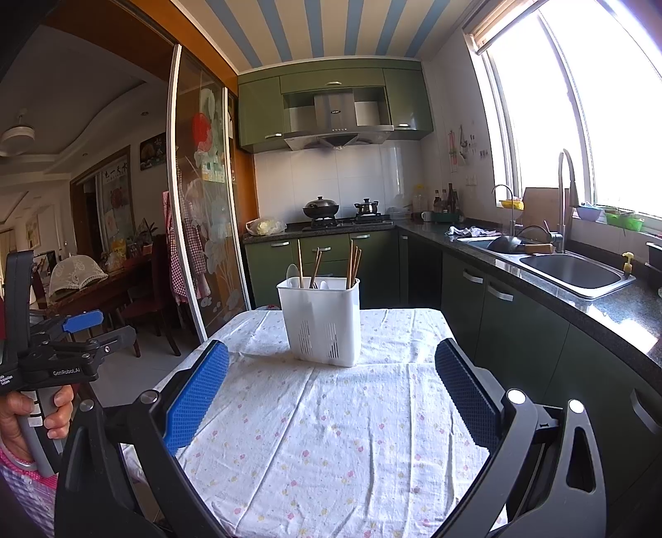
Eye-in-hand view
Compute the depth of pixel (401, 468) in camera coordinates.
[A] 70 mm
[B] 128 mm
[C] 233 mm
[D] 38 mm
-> [C] 233 mm
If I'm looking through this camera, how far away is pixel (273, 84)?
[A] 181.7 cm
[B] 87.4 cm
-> [A] 181.7 cm
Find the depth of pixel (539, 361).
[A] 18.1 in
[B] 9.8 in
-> [A] 18.1 in
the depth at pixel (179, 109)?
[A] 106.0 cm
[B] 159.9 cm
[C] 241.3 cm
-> [A] 106.0 cm
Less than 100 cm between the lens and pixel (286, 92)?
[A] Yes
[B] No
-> [B] No
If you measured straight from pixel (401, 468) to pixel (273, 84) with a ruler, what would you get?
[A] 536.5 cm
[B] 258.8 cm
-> [B] 258.8 cm
